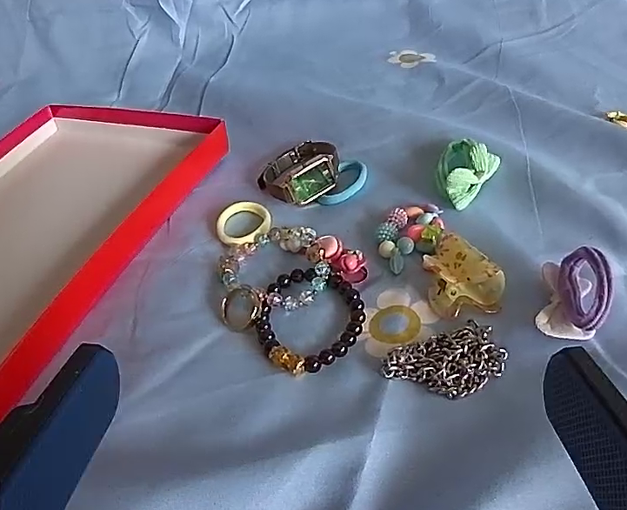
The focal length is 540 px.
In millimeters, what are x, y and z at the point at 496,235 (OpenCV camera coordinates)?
(104, -10, 292)

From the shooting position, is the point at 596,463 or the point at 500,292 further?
the point at 500,292

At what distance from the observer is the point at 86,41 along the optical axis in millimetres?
597

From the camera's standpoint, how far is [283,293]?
0.290 m

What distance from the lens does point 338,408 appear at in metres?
0.221

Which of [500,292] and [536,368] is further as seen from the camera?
[500,292]

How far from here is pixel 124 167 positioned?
1.365 ft

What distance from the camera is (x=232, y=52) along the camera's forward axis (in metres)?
0.551

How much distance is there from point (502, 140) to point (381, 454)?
238mm

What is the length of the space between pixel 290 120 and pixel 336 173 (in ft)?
0.306

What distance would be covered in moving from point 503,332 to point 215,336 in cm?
14.2

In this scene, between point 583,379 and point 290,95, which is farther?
point 290,95

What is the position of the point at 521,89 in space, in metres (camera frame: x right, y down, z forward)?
(0.171, -0.133, 0.400)

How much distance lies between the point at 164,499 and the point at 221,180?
0.816 feet

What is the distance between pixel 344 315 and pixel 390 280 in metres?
0.034

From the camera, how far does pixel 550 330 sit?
222mm

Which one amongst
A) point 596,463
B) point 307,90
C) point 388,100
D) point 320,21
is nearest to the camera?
point 596,463

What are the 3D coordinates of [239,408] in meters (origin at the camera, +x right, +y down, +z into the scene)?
(-0.032, 0.068, 0.228)

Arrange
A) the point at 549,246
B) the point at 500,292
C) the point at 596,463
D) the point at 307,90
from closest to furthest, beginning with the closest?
the point at 596,463 → the point at 500,292 → the point at 549,246 → the point at 307,90

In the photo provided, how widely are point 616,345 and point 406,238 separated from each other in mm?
129

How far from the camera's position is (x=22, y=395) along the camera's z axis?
0.800ft

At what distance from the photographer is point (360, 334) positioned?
26.1cm

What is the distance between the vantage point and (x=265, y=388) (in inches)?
9.33
